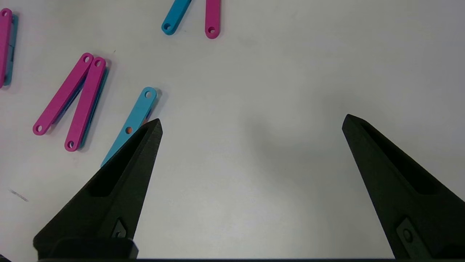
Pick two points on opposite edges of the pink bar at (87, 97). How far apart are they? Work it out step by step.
True size ≈ 12.9 cm
Opposite edges: (70, 151), (101, 57)
Apparent size = √((101 - 70)² + (151 - 57)²) = 99 px
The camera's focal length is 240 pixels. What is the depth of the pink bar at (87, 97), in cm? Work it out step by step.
Depth = focal length · true size / apparent size = 240 · 12.9 / 99 = 31.3 cm
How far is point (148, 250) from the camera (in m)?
0.269
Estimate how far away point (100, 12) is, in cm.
34.3
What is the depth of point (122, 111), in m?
0.308
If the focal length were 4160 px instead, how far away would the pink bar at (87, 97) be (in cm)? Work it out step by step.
Depth = focal length · true size / apparent size = 4160 · 12.9 / 99 = 542.1 cm
